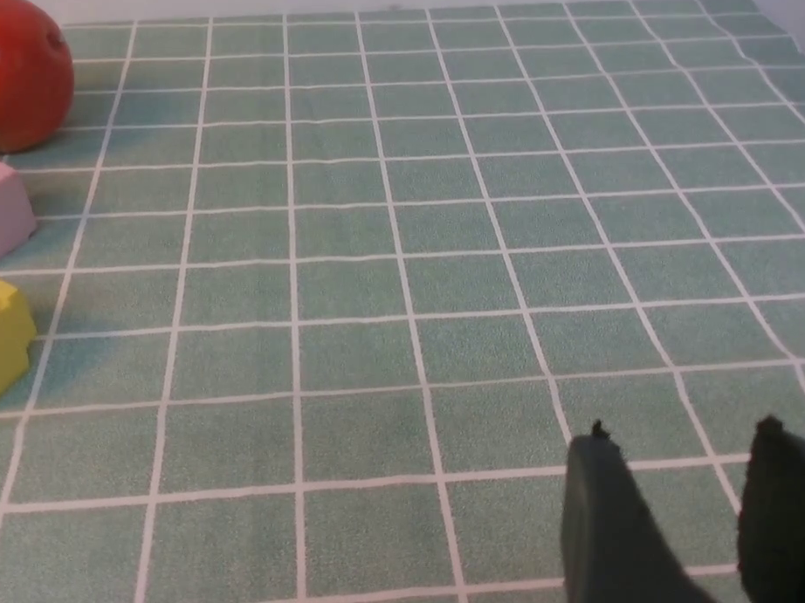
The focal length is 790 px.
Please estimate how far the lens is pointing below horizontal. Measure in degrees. 43 deg
